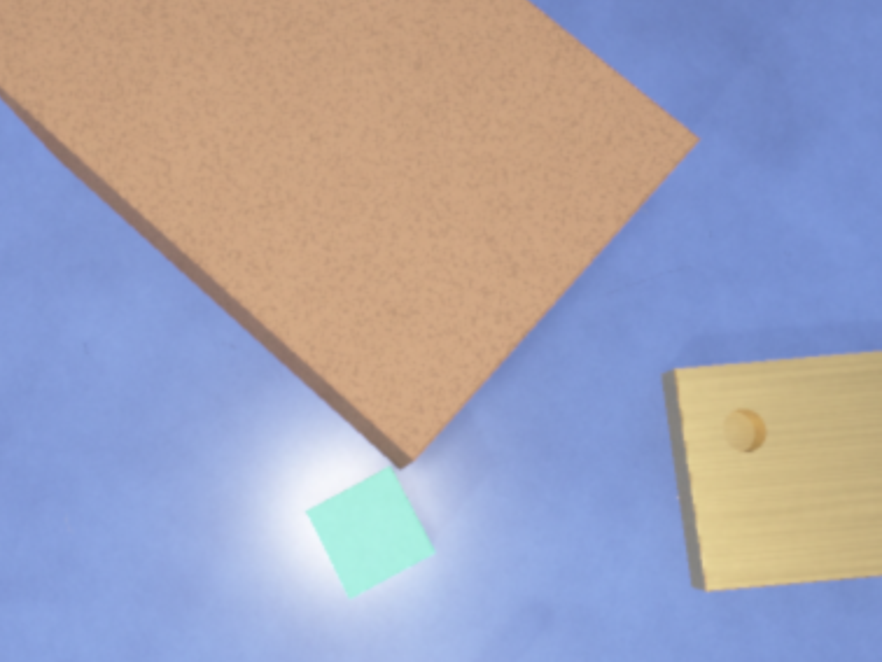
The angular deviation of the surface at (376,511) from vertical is 90°.
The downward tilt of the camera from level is 79°.
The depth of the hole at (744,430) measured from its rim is 0.009 m.
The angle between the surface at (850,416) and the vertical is 90°.
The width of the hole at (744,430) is 0.014 m.
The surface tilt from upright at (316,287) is 90°.
